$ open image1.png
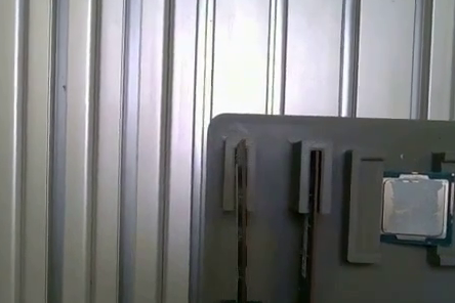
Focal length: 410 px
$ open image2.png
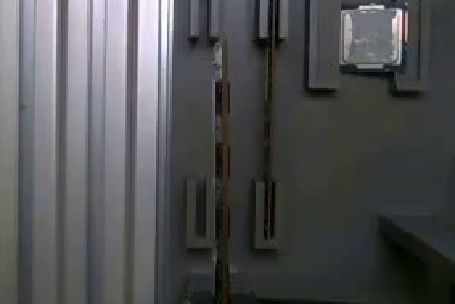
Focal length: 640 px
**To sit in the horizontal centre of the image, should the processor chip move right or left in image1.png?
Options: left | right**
left

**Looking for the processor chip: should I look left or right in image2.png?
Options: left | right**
right

